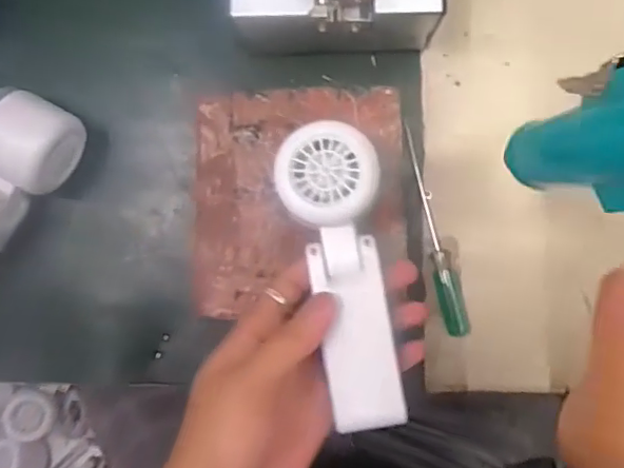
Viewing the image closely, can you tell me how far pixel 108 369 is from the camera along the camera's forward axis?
42.5cm

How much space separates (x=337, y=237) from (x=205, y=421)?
0.377ft

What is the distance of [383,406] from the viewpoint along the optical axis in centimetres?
33.2

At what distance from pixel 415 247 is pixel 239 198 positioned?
12.3 centimetres

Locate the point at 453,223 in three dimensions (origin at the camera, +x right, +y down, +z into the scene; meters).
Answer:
(0.096, -0.008, 0.408)

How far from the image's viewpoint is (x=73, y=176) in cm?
40.6

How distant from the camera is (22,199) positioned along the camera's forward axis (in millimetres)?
396

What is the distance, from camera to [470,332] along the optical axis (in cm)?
40.8

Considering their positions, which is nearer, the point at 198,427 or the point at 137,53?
the point at 198,427

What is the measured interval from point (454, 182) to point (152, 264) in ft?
0.705

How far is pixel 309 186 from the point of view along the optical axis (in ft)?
1.050

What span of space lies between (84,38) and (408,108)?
0.280 meters

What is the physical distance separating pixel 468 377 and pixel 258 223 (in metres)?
0.173

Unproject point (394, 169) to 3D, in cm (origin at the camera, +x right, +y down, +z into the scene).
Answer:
(5.2, -4.1, 37.3)

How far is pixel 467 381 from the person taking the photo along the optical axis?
406mm

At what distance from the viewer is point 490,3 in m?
0.406

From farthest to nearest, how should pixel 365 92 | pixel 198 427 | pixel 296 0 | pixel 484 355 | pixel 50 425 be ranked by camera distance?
pixel 50 425
pixel 484 355
pixel 365 92
pixel 296 0
pixel 198 427

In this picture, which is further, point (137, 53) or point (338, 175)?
point (137, 53)

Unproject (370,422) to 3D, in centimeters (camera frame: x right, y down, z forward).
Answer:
(3.1, 10.0, 33.3)

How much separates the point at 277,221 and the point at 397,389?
120 mm

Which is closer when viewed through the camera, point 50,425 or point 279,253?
point 279,253

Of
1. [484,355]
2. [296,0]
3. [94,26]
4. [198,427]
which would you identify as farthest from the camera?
[94,26]

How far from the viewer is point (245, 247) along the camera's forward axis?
37.1 centimetres
